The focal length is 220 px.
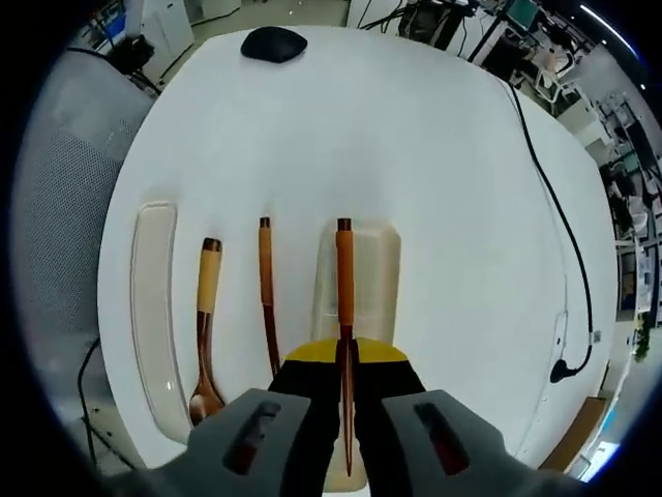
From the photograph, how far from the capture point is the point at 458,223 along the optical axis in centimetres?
17.7

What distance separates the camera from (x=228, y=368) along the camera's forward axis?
0.134 metres

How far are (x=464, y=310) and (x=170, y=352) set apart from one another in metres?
0.259

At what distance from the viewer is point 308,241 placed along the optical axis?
0.160 meters

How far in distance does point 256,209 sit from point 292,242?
0.131 feet

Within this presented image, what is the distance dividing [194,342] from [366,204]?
7.12 inches

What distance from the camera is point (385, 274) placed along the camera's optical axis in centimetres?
15.4

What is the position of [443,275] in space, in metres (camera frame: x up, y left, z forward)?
(-0.028, -0.085, 0.166)

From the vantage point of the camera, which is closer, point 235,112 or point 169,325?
point 169,325

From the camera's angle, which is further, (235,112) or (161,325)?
(235,112)

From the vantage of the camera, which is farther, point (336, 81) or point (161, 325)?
point (336, 81)

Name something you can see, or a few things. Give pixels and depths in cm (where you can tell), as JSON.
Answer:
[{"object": "white counter", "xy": [414, 155], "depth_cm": 18.6}, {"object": "spoon", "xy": [205, 321], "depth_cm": 13.5}, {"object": "case lid", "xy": [150, 311]}, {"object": "open case", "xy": [377, 271], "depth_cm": 15.4}, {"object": "wooden chopstick", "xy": [343, 280]}]

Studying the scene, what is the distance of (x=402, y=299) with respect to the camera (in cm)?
15.9

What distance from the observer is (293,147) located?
175 millimetres

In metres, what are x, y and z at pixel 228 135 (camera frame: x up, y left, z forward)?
(0.103, 0.108, 0.172)

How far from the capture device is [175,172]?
6.29 inches

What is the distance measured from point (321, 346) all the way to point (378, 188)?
0.128 m

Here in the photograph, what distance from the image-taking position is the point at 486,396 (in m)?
0.146
